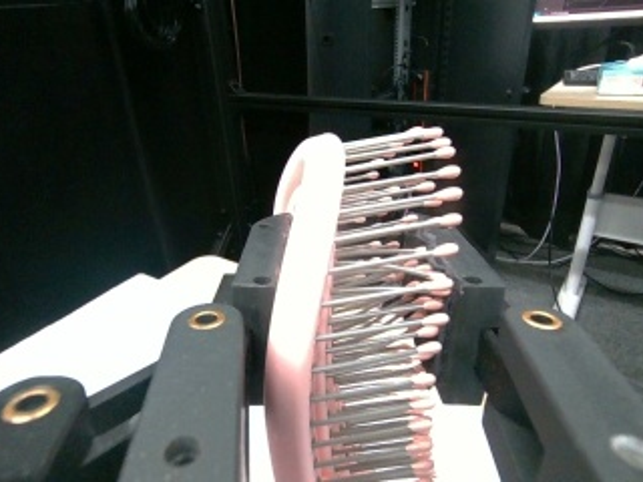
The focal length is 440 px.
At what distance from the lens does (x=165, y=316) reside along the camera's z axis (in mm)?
446

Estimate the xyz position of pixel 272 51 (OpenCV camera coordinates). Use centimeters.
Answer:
(-14.5, -56.1, 128.3)

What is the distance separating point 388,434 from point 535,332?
35 mm

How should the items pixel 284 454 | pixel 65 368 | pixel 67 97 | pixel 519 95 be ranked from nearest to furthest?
pixel 284 454
pixel 65 368
pixel 67 97
pixel 519 95

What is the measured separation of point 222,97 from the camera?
1322 millimetres

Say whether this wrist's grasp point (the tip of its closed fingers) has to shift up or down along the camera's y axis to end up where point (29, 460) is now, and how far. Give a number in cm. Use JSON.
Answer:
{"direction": "down", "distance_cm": 1.8}

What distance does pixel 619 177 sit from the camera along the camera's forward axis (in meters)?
1.40

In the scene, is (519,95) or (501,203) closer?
(519,95)

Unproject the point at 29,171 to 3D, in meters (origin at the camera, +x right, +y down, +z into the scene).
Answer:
(-0.686, -0.163, 1.007)

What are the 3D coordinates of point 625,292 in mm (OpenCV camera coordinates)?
(1110, 187, 1599)

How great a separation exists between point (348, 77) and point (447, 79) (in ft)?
1.72

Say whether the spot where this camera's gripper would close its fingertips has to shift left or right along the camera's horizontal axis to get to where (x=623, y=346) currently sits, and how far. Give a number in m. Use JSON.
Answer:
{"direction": "right", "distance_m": 0.931}

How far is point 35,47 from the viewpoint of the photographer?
95.7 centimetres

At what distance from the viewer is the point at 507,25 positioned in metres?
1.31

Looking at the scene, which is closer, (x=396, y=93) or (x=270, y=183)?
(x=270, y=183)

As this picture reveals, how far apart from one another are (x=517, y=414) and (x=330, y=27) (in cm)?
140.3

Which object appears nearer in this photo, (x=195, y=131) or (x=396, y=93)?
(x=195, y=131)

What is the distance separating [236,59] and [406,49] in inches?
32.34

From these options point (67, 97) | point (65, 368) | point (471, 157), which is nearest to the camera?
point (65, 368)

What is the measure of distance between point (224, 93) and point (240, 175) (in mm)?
273

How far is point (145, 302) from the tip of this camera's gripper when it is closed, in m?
0.41

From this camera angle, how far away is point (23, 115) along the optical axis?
970 mm

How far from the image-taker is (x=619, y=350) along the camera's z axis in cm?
134.4

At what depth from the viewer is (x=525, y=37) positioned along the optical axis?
49.10 inches

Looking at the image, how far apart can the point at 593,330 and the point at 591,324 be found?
0.03m

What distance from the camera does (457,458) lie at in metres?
0.29

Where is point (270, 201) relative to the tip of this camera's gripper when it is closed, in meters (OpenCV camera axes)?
(-0.187, -0.144, 1.423)
